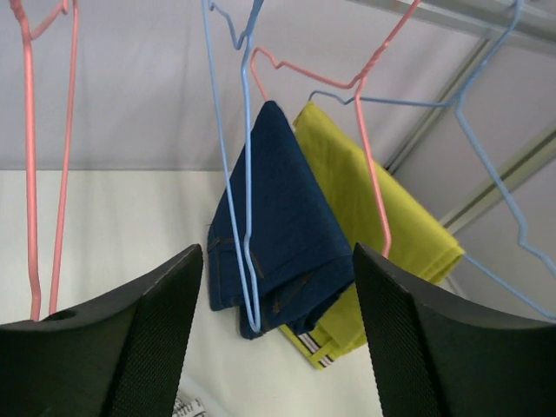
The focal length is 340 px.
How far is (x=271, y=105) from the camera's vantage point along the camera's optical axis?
42.8 centimetres

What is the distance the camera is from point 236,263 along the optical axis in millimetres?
488

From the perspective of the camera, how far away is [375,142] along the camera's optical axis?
88.1cm

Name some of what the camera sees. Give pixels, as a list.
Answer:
- bare hanger (248, 174)

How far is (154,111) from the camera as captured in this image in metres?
0.601

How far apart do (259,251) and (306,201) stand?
0.359 ft

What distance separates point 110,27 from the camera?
18.46 inches

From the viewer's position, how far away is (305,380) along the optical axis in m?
0.531

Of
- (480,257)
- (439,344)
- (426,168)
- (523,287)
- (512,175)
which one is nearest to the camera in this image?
(439,344)

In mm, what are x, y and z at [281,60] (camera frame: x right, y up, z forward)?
(2, 266, 597)

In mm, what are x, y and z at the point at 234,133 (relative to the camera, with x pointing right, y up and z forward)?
(-97, 161, 702)

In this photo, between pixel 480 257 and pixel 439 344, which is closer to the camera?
pixel 439 344

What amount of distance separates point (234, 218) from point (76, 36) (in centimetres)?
32.8

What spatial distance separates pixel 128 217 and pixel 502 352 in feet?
2.089

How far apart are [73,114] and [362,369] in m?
0.644

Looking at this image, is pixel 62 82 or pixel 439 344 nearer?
pixel 439 344

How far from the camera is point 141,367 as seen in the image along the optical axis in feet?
0.281

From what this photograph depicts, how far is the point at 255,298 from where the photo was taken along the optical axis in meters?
0.448
